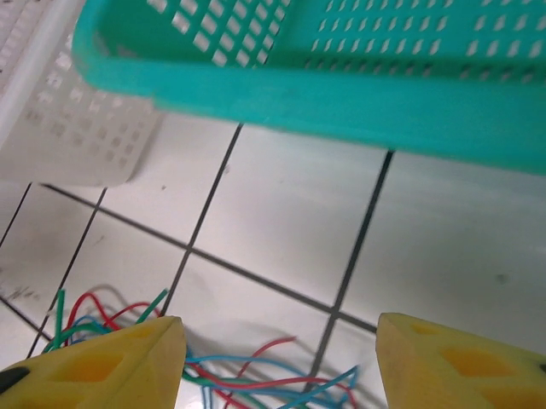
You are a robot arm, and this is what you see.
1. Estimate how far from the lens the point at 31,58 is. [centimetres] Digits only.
14.6
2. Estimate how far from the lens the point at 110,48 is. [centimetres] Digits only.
13.4
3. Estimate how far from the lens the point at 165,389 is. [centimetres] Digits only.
8.0
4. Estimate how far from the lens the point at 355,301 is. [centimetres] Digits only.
16.5
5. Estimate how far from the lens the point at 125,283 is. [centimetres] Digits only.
22.8
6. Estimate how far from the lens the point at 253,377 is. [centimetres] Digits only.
17.5
